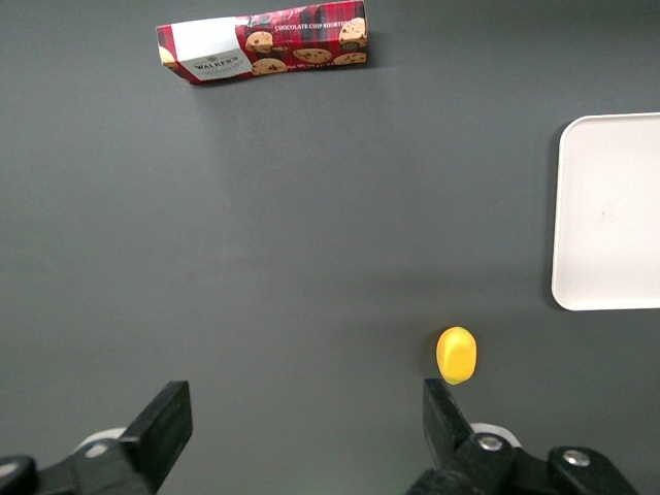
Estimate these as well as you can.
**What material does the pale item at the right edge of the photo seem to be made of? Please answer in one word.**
Plastic

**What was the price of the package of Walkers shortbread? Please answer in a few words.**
The photo cannot show that.

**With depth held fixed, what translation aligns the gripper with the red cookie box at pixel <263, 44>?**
0.064 meters left, 0.235 meters up

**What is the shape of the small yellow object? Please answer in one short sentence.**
The yellow object has a rounded, oval shape.

